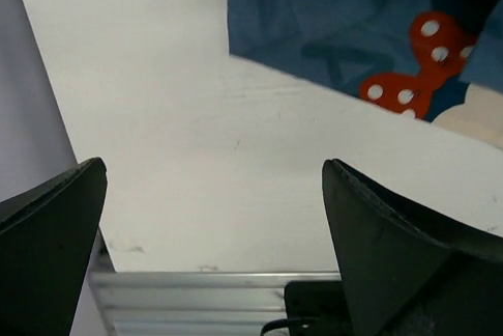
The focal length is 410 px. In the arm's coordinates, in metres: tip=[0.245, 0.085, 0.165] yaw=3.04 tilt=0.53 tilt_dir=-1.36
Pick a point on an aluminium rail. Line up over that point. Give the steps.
Aluminium rail: pixel (211, 291)
Spot straight below the gripper: (261, 66)
Offset right in the image ≈ -0.041 m
Offset up in the image ≈ -0.219 m
Image right, in the arm's axes = (cos(yaw), sin(yaw)) = (cos(3.04), sin(3.04)) = (-0.995, 0.101)
Image up, in the arm's axes = (-sin(yaw), cos(yaw)) = (-0.101, -0.995)
Move = offset right × image right + offset up × image up = -0.041 × (-0.995, 0.101) + (-0.219) × (-0.101, -0.995) = (0.063, 0.214) m
Goal = tip + move = (0.245, 0.085) + (0.063, 0.214) = (0.308, 0.299) m
Length of the move = √(0.063² + 0.214²) = 0.223 m
Already lined up (within 0.02 m)? 0.223 ≥ 0.02, so no
